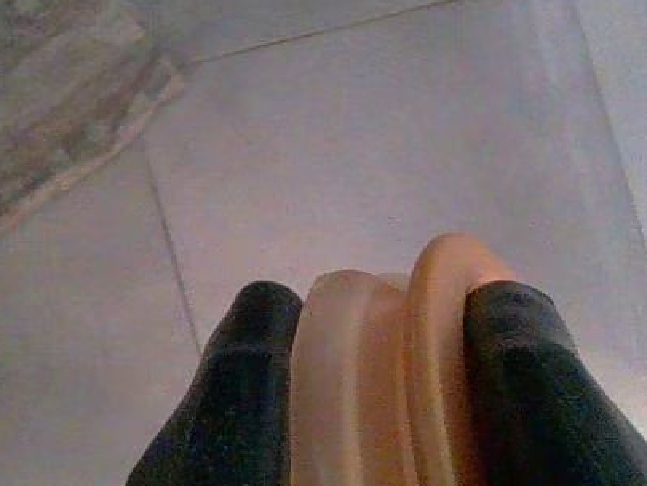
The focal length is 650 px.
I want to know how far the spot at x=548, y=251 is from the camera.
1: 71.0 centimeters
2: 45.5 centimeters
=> 1: 71.0 centimeters
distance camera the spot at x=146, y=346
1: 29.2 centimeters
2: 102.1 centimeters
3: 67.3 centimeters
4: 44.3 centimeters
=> 3: 67.3 centimeters
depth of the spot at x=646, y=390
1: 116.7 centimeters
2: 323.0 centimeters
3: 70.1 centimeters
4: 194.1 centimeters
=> 3: 70.1 centimeters
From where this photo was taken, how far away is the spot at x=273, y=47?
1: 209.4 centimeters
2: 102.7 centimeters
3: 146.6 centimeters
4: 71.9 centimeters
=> 4: 71.9 centimeters
